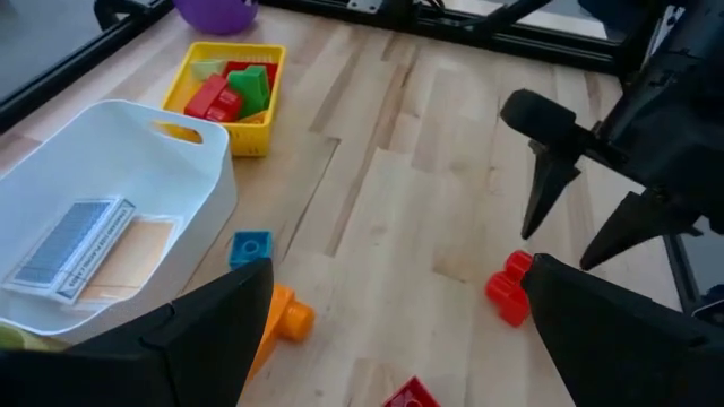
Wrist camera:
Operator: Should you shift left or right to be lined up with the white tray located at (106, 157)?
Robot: left
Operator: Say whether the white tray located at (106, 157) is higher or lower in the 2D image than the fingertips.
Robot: The white tray located at (106, 157) is higher in the 2D image.
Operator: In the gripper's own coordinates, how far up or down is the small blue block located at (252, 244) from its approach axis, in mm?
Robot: It's 85 mm down in the gripper's frame.
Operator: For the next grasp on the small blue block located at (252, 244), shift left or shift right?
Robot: Left.
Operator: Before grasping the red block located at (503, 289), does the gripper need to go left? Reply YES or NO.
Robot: NO
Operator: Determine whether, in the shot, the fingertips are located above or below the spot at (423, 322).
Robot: In the shot, the fingertips are above the spot at (423, 322).
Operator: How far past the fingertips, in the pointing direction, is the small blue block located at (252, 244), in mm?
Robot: 192 mm from the fingertips.
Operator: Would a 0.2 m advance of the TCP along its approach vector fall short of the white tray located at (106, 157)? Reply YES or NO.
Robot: YES
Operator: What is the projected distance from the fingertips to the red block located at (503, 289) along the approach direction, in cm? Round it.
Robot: Looks like 17 cm.
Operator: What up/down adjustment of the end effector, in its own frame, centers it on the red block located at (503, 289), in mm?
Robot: It's 113 mm down in the gripper's frame.
